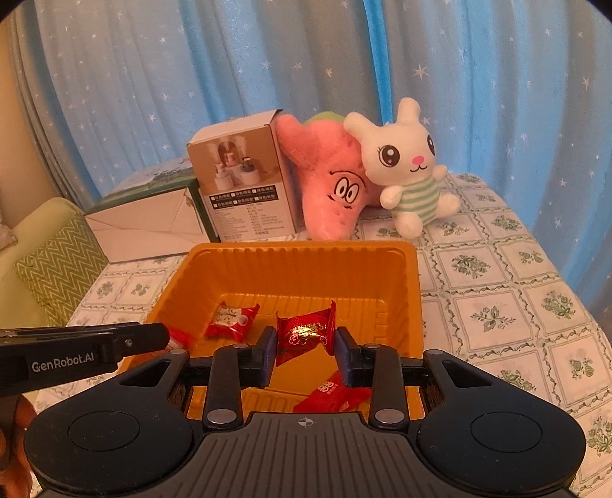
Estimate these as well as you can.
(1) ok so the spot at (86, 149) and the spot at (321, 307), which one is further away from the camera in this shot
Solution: The spot at (86, 149).
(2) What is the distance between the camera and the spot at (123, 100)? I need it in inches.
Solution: Approximately 26.6 inches.
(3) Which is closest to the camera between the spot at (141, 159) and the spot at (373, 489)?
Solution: The spot at (373, 489).
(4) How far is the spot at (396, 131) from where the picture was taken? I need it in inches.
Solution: Approximately 13.4 inches.
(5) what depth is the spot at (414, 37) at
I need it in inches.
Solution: Approximately 14.5 inches.
